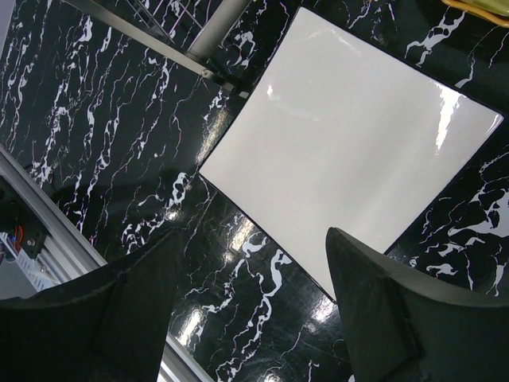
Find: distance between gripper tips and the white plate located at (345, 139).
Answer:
18.5 cm.
